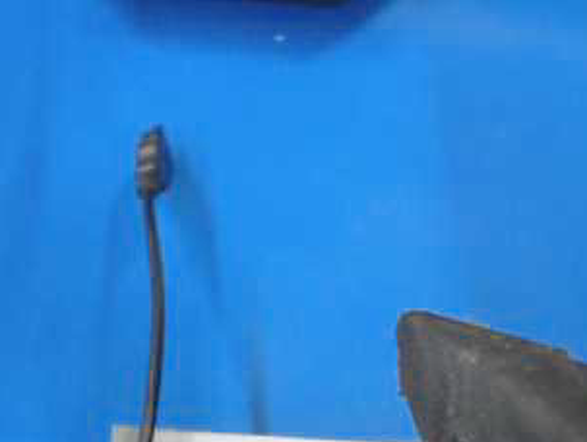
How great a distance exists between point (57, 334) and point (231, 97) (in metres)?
0.119

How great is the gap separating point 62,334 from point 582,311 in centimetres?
16.1

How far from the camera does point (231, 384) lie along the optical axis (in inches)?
14.32

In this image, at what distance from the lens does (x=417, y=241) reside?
1.349 ft

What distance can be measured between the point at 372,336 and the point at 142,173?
0.089 meters

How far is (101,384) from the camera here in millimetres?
358

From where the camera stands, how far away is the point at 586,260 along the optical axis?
0.415 meters

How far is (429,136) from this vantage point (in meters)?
0.444

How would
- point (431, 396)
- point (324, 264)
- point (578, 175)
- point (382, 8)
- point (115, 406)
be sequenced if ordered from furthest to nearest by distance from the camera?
point (382, 8), point (578, 175), point (324, 264), point (115, 406), point (431, 396)

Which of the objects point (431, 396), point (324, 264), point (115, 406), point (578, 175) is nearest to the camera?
point (431, 396)

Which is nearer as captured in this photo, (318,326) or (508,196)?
(318,326)

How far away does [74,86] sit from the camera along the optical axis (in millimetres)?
438

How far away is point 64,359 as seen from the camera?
362 millimetres

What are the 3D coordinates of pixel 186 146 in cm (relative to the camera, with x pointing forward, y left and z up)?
(42.6, 3.6, 2.5)

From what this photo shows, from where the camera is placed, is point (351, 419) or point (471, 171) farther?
point (471, 171)

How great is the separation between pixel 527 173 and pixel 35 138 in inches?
6.61

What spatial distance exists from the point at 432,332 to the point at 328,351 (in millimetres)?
235

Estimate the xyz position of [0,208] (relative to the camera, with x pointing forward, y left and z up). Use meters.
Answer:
(0.396, 0.093, 0.004)

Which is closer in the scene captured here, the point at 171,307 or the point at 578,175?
the point at 171,307

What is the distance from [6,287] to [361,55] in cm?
16.6

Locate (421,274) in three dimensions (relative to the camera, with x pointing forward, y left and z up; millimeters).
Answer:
(402, -40, -17)

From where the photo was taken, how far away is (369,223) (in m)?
0.413

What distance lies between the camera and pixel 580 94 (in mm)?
470
